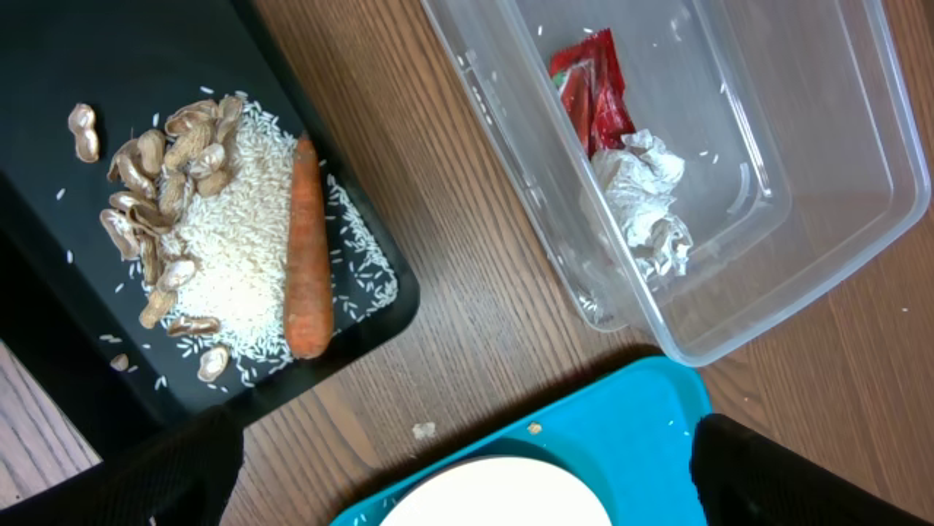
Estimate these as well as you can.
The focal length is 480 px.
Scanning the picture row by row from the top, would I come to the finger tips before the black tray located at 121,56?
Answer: No.
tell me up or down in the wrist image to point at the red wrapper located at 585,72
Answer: The gripper should go up.
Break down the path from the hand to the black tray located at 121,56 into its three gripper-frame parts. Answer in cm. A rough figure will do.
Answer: It needs 19 cm left, 6 cm up and 21 cm forward.
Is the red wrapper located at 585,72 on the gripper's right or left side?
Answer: That's right.
